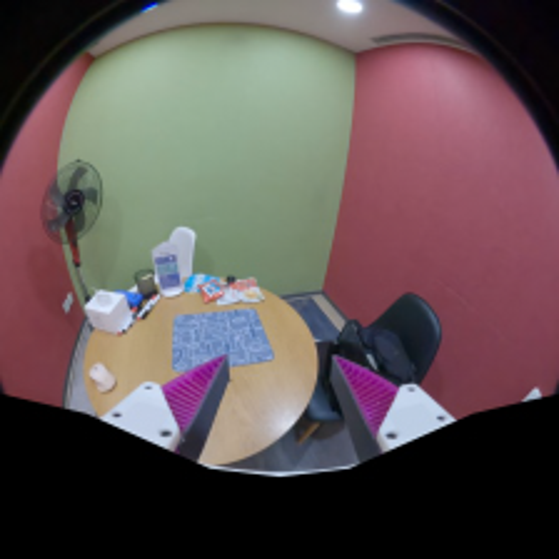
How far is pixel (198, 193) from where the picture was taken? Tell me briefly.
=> Pixel (198, 193) is at a depth of 136.2 centimetres.
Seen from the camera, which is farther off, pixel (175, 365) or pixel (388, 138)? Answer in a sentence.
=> From the camera's viewpoint, the farther of pixel (175, 365) and pixel (388, 138) is pixel (388, 138).
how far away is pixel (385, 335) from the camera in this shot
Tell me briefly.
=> The depth at pixel (385, 335) is 79.2 centimetres.
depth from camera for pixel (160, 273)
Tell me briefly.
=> The photo places pixel (160, 273) at a depth of 75.9 centimetres.
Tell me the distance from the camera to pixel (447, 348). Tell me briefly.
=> Along the camera's viewing axis, pixel (447, 348) is 97.2 centimetres out.
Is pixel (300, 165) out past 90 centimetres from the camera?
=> Yes
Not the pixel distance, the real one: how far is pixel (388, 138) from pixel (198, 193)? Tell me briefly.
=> Going straight from pixel (388, 138) to pixel (198, 193) covers 141.0 centimetres.
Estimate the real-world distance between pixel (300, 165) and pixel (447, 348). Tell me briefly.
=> The estimated distance from pixel (447, 348) to pixel (300, 165) is 164.5 centimetres.
